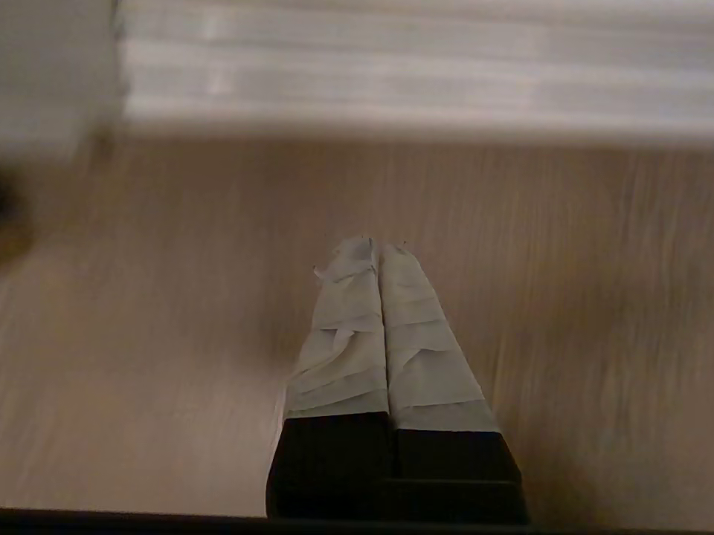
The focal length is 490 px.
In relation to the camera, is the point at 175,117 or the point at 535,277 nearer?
the point at 175,117

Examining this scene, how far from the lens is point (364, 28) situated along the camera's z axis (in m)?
0.391

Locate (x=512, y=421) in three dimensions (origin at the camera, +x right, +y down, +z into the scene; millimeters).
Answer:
(187, 188, 599)

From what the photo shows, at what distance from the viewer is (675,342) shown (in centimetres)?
62.4

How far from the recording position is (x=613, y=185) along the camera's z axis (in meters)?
0.555

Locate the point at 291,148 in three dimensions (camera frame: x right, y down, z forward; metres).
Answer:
(-0.064, -0.115, 0.468)

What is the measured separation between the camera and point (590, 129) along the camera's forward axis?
461 mm

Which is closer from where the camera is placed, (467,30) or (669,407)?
(467,30)

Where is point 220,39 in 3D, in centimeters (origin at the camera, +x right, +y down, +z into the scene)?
(-10.7, -17.8, 37.2)

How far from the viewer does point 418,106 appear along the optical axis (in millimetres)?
420

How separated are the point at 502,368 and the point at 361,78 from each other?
367 millimetres

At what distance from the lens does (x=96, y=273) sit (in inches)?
17.78

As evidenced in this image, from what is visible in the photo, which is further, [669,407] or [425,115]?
[669,407]

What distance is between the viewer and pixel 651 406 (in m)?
0.639

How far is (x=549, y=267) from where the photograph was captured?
22.09 inches

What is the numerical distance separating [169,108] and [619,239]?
49.9 centimetres

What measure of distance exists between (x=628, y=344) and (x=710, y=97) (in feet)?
0.941

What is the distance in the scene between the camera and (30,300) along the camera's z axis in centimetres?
44.3

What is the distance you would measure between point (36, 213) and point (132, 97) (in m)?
0.156

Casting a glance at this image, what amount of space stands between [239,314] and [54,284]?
0.584 feet

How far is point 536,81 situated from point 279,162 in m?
0.243
